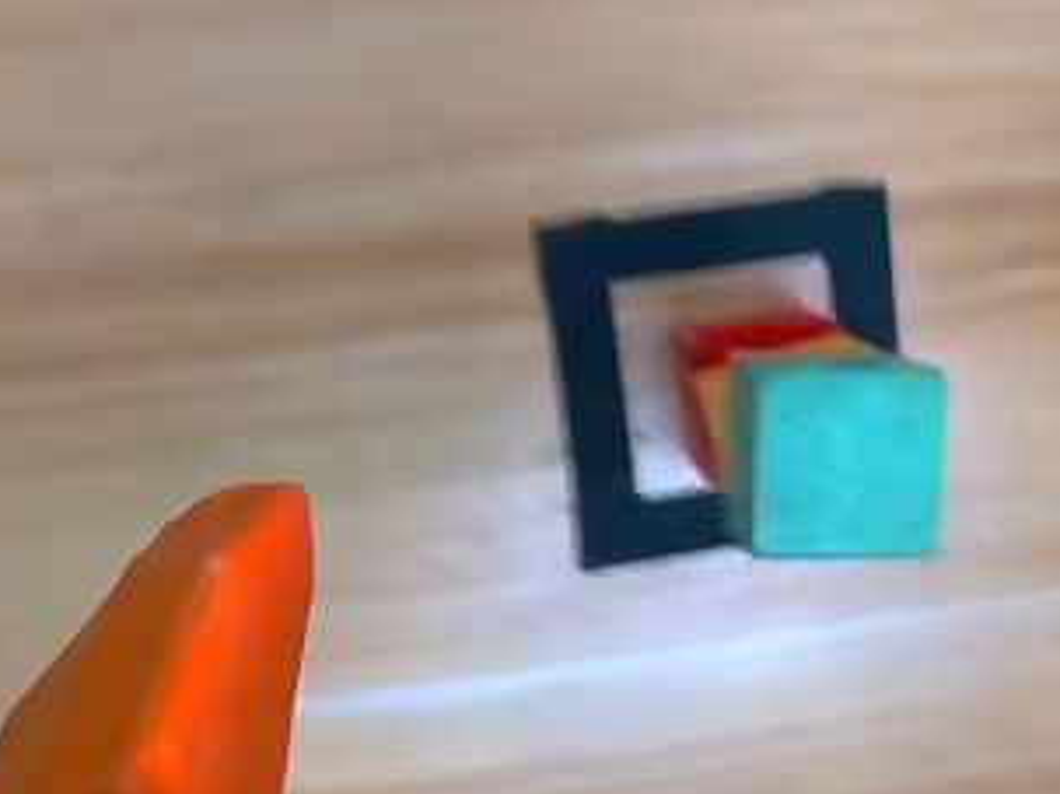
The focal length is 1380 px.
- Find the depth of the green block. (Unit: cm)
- 30.0 cm, roughly.
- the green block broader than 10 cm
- no
